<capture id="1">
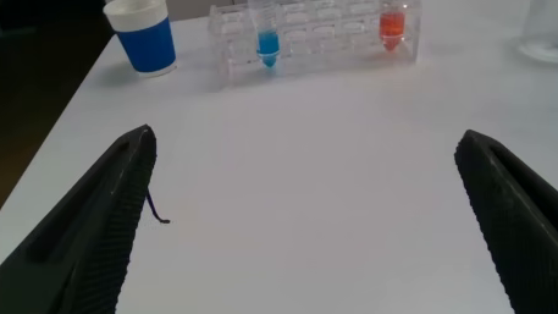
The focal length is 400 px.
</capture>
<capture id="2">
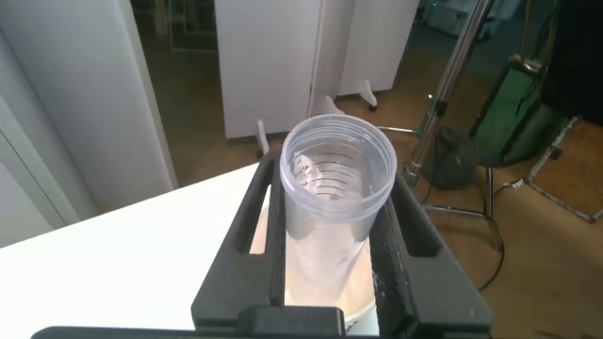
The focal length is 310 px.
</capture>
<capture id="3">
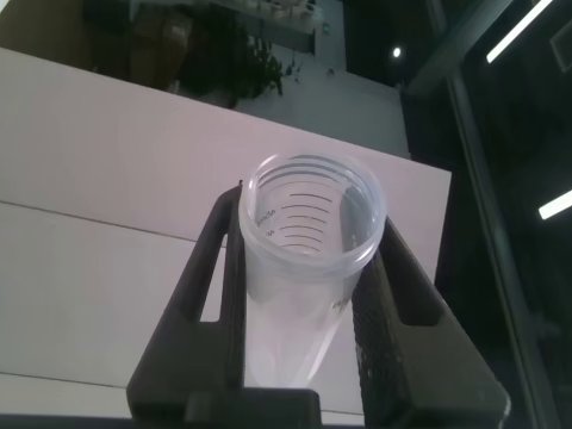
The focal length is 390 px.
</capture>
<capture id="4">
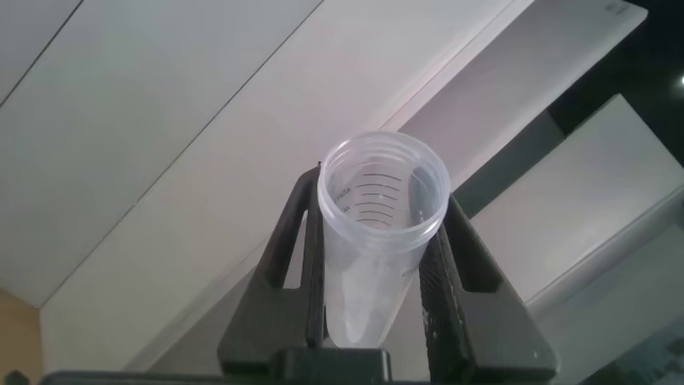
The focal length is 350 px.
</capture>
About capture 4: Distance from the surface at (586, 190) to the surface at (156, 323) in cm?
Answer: The real-world distance between the surface at (156, 323) and the surface at (586, 190) is approximately 129.5 cm.
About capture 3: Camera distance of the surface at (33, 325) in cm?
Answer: From the lens, the surface at (33, 325) is about 82.9 cm away.
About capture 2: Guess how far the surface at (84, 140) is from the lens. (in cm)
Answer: Looking through the camera, the surface at (84, 140) is about 86.8 cm away.
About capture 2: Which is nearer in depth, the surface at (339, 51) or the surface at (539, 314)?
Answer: Weighing the surface at (339, 51) against the surface at (539, 314) for camera distance, the nearer is the surface at (539, 314).
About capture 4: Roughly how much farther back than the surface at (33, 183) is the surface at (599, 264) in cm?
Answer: The camera's distance to the surface at (599, 264) is greater than its distance to the surface at (33, 183) by 23.0 cm.
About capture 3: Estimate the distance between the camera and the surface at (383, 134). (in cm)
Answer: Measured from the camera, the surface at (383, 134) is 389.2 cm away.
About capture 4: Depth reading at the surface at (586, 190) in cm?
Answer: The camera is separated from the surface at (586, 190) by 108.6 cm.
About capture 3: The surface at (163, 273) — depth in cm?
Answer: By my estimate, the surface at (163, 273) is 98.4 cm from the camera.
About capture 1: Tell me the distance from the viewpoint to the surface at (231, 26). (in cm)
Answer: The distance from the camera to the surface at (231, 26) is 46.8 cm.
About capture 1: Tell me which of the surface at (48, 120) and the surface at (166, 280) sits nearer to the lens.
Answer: Measured from the camera, the closer of the surface at (48, 120) and the surface at (166, 280) is the surface at (166, 280).
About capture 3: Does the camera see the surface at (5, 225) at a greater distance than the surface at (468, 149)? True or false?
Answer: false
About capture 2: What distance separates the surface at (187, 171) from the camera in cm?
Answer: The depth of the surface at (187, 171) is 132.5 cm.
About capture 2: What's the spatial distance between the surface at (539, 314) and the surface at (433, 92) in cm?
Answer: Measured in 3D, the distance from the surface at (539, 314) to the surface at (433, 92) is 149.0 cm.
